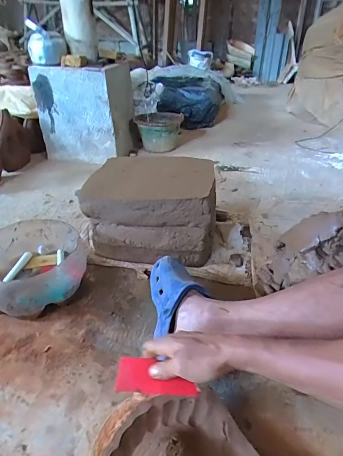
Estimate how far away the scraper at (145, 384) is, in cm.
43.9
